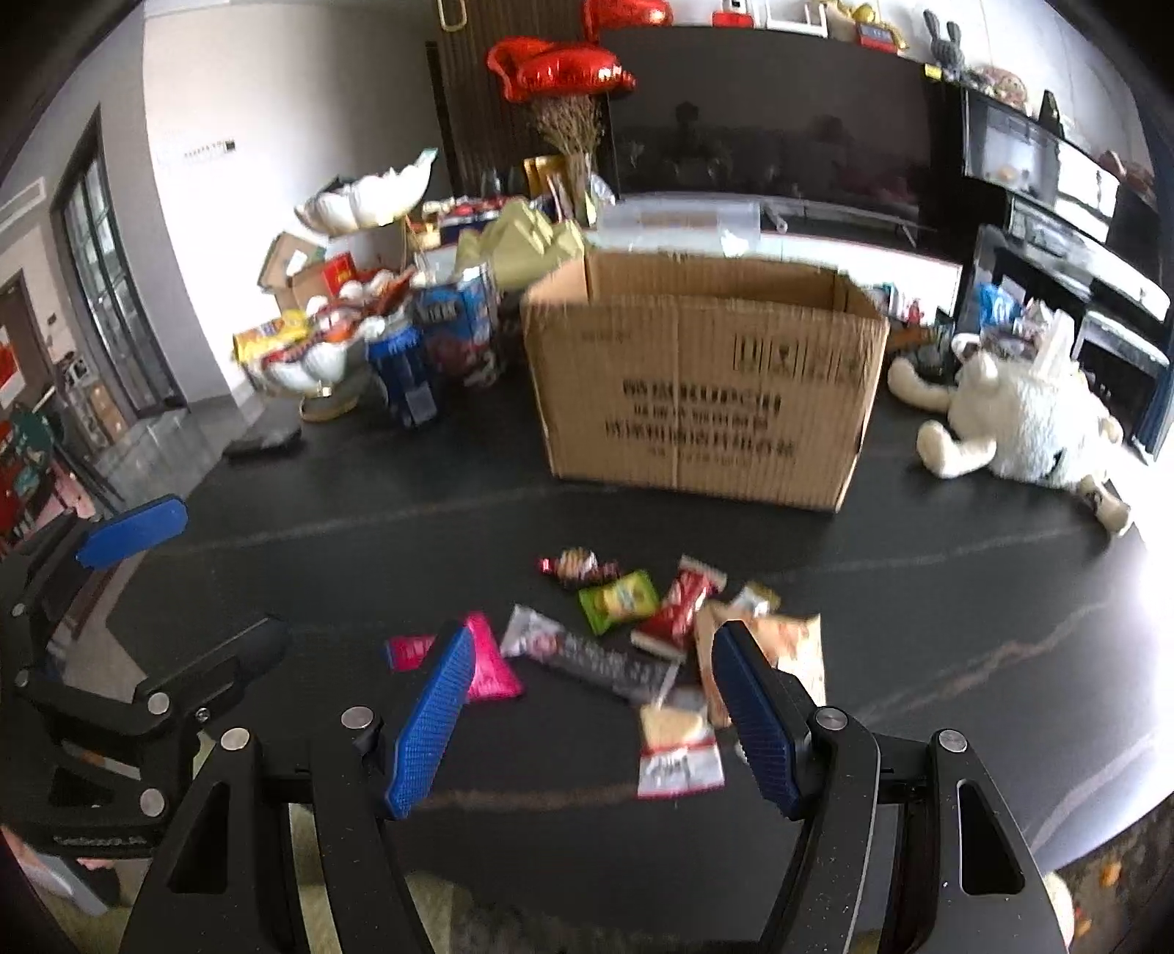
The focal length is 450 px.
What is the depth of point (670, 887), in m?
0.162
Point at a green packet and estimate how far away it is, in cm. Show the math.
Position in the image: (620, 597)
Opposite edges: (584, 614), (656, 589)
Size in pixels = √((656 - 584)² + (614 - 589)²) = 76 px
True size ≈ 4.9 cm
Distance from the camera = focal length · true size / size in pixels = 450 · 4.9 / 76 = 29.0 cm
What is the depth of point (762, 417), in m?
0.277
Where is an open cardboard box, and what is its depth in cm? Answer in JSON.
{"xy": [704, 388], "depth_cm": 27.6}
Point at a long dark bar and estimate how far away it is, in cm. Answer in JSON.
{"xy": [595, 660], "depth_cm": 24.6}
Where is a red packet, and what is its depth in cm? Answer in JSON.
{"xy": [679, 605], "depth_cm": 26.1}
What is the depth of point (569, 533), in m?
0.336
